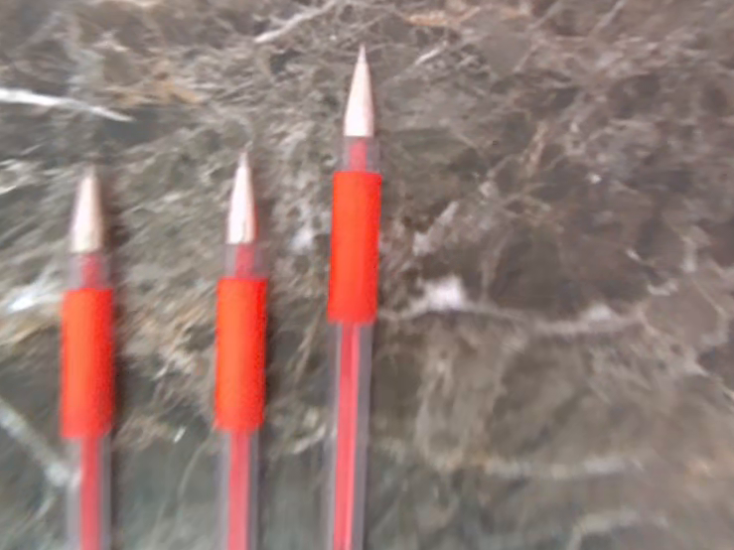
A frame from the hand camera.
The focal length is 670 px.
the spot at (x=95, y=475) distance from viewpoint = 0.151m
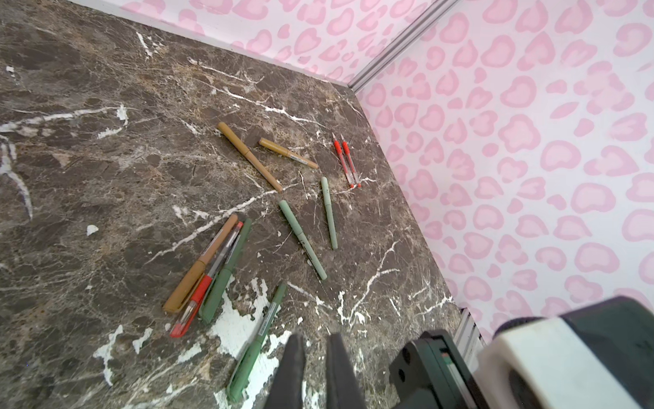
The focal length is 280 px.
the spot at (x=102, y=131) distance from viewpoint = 0.298m
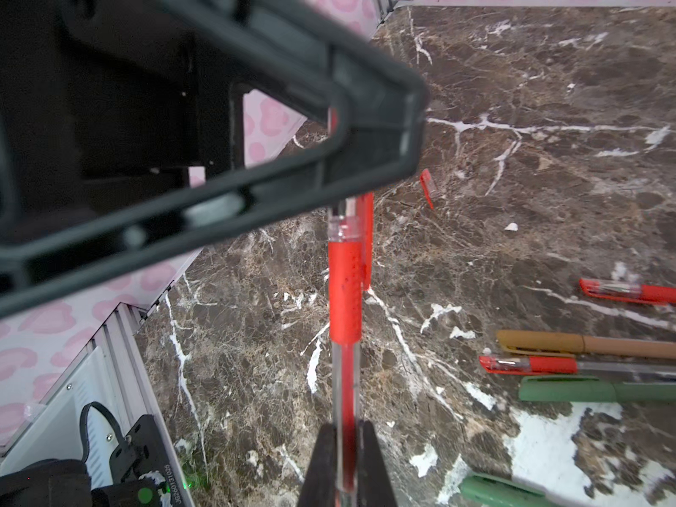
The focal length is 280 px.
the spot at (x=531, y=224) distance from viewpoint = 0.270m
